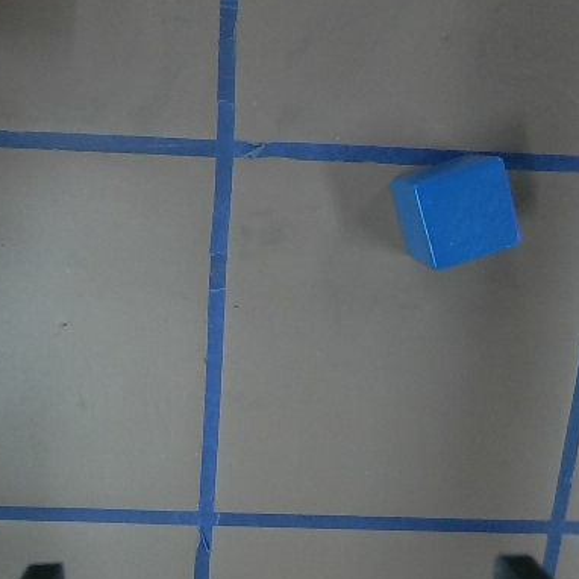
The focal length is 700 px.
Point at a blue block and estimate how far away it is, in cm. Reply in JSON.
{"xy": [456, 214], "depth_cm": 37.4}
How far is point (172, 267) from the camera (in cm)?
42.8
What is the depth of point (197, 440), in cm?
45.5
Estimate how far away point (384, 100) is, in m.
0.409
